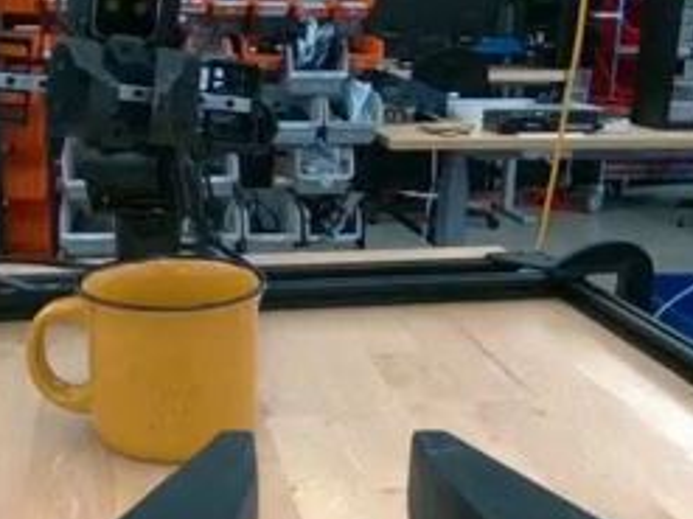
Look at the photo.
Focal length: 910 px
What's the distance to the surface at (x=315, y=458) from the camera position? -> 51.5 cm.
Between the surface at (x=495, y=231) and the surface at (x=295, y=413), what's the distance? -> My estimate is 358.4 cm.
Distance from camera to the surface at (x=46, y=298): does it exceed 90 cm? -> no
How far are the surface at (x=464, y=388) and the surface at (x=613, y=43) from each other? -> Roughly 360.4 cm in a straight line.
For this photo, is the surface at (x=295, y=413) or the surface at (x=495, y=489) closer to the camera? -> That would be the surface at (x=495, y=489).
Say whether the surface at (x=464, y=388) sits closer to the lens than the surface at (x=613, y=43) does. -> yes
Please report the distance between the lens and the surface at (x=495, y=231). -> The depth is 408.8 cm.
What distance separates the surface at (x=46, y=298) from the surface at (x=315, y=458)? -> It's about 31.9 cm.
